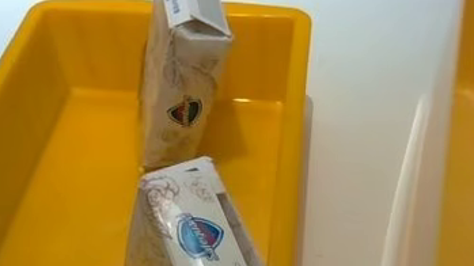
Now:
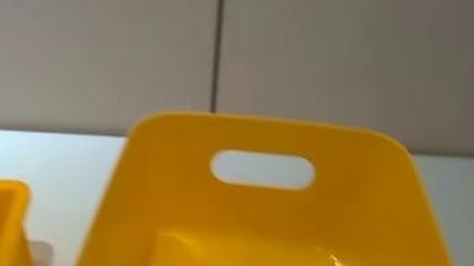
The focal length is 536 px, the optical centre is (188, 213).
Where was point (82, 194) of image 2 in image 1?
[339, 37]
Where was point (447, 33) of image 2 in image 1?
out of view
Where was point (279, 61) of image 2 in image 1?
out of view
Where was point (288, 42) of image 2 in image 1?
out of view
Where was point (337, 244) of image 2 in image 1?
out of view
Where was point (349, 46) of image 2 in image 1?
out of view
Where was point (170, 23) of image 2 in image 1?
out of view
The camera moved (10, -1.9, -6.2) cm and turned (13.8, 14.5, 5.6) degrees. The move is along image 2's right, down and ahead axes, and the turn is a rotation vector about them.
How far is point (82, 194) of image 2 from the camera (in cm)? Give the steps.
In image 1: (339, 37)
Lens distortion: small
Corrected for the turn = (339, 37) rotated by (-13.8, -14.5, -5.6) degrees = (185, 170)
Shift in x = 185 - 82 = 103 px
Pixels from centre = 185 - 188 = -3 px
Depth = (focal length × move right - pixels from centre × move ahead) / shift = (536 × 10 - (-3) × (-6.2)) / 103 = (5360 - 18.6) / 103 = 5341.4 / 103 = 51.9 cm
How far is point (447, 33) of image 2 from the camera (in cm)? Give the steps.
In image 1: out of view, so can't triangulate
Depth by eye ≈ 49.4 cm
